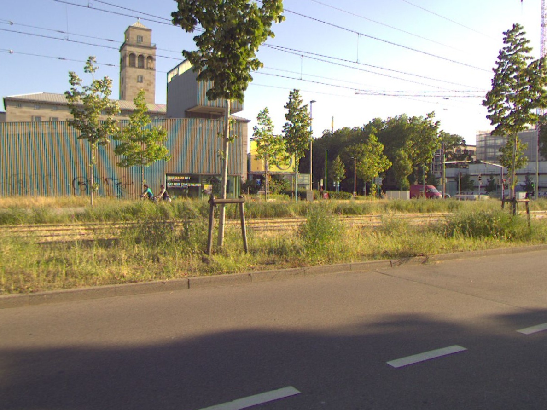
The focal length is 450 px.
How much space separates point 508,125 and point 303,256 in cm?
922

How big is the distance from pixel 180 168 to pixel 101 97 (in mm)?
22038

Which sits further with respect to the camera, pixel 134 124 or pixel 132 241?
pixel 134 124

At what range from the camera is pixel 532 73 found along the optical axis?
13215mm

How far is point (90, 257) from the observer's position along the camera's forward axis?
7.28 metres

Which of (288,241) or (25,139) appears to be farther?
(25,139)

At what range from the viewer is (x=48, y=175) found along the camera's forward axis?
113ft

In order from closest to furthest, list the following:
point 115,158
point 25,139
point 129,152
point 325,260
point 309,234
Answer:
point 325,260 → point 309,234 → point 129,152 → point 25,139 → point 115,158

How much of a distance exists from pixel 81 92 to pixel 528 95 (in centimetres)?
1546

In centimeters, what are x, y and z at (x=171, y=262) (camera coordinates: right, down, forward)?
(-162, 86, 712)

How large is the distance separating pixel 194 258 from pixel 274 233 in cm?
379

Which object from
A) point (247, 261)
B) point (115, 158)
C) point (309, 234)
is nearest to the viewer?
point (247, 261)

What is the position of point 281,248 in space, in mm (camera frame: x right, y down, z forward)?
(143, 793, 8781)

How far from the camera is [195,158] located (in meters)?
40.7

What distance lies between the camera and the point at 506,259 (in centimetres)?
944

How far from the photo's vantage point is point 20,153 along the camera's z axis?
109 ft

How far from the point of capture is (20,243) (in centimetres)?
725

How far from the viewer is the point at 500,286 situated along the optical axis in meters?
7.05

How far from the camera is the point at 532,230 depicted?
12.3m

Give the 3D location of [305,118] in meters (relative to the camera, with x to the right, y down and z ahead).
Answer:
(1.52, -4.11, 22.45)

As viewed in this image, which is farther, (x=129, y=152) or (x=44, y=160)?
(x=44, y=160)

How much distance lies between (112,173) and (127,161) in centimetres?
521

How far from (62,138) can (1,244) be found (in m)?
30.3
